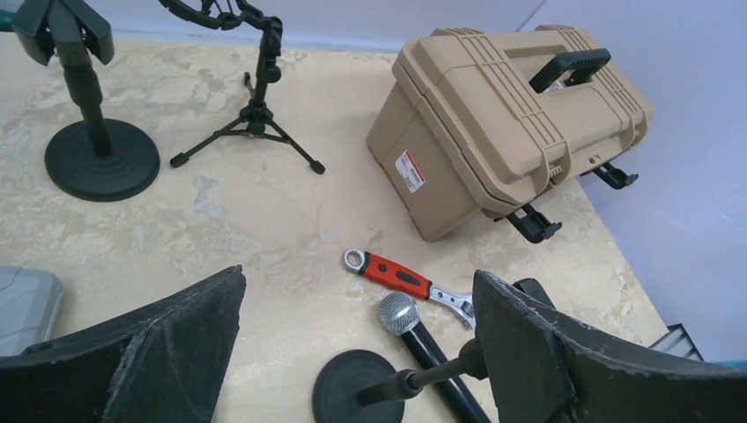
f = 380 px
Which vertical edge of the picture, right or left, is nearest to the toolbox @ (512, 114)?
Options: right | left
right
Sorting detections by x ascending, would the toolbox @ (512, 114) come after or before an object sitting exactly at the image centre?
Options: after | before
after
